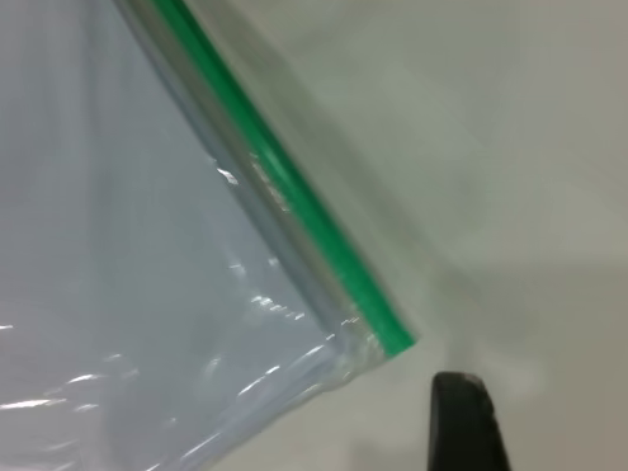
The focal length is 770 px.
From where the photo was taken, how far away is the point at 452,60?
281mm

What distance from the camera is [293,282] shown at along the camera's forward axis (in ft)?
0.920

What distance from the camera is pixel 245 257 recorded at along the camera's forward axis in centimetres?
28.2

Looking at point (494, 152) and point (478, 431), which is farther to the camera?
point (494, 152)

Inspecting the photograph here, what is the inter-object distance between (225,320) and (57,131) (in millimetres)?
95

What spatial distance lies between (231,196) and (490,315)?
103 millimetres

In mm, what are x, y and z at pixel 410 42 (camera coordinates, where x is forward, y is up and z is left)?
(283, 71, -35)

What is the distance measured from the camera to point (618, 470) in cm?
26.9

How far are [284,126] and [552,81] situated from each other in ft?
0.321

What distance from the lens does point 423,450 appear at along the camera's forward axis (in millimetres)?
274

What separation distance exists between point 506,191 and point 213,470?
146 mm

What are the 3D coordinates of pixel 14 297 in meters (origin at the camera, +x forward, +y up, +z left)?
(0.288, -0.023, 0.111)

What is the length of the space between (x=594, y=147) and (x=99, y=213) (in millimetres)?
181

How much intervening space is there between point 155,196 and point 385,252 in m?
0.087

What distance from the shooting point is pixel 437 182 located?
11.00 inches

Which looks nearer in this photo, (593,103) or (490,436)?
(490,436)

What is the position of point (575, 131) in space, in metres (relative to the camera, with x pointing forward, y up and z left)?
(0.276, 0.037, -0.093)

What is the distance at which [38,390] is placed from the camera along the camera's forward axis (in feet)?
0.936

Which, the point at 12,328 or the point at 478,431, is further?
the point at 12,328

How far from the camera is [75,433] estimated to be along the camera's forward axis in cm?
28.4

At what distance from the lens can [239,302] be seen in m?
0.282
